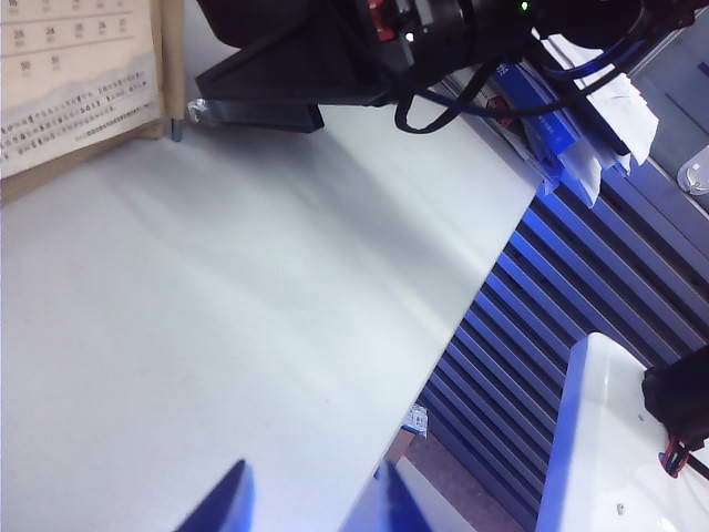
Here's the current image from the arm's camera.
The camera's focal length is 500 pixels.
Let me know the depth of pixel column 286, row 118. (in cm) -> Roughly 30.4cm.
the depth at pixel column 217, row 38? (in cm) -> 37.2cm or so.
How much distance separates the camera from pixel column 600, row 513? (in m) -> 0.308m.
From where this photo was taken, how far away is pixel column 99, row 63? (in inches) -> Looks like 8.8in.
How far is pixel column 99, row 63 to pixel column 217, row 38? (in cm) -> Roughly 16.9cm.
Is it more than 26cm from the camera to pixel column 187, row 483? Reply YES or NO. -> NO
